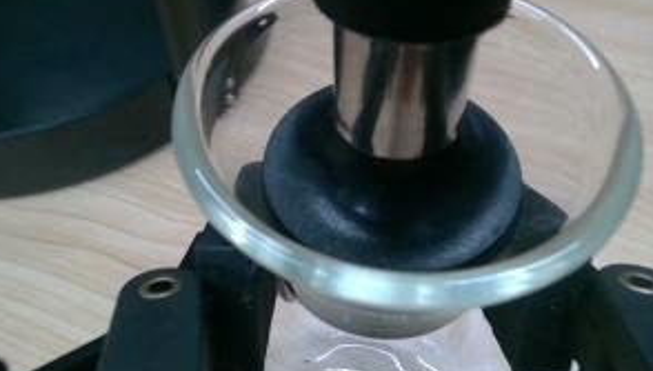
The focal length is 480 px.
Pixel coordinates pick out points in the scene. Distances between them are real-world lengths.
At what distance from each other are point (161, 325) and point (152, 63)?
0.263 m

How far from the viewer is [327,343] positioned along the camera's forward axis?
18.5 cm

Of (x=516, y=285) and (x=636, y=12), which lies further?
(x=636, y=12)

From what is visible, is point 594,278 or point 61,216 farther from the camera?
point 61,216

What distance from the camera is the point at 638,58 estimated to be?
1.015ft

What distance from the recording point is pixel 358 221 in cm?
7.2

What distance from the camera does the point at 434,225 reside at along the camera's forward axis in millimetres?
70

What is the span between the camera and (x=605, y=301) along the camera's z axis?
6.8 cm

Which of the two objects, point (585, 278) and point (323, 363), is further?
point (323, 363)

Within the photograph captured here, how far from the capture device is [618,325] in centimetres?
6.4

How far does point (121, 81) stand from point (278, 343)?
0.188 meters

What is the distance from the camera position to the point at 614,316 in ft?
0.214

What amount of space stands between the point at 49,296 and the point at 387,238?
7.26 inches

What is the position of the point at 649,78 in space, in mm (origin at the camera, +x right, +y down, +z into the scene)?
(203, -67, 298)

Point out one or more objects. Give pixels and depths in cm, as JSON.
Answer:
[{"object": "black tiered tray", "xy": [3, 43], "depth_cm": 30.5}]

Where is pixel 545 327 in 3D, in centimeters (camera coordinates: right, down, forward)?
(3.5, 2.3, 7.8)

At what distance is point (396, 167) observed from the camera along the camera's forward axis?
7.1cm

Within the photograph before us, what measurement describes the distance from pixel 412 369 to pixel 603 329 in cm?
12.1
